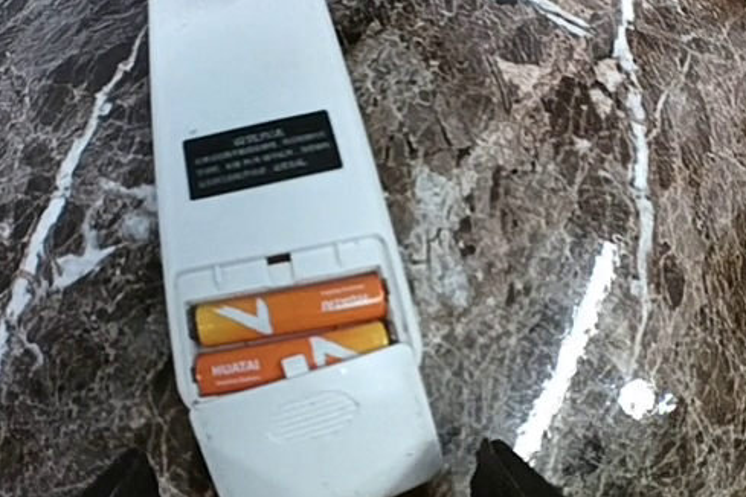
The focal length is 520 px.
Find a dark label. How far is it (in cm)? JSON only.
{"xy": [292, 148], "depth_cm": 12.5}
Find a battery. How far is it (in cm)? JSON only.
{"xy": [353, 301], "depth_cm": 11.4}
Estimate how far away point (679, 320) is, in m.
0.119
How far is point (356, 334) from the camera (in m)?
0.111
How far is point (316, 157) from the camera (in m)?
0.124
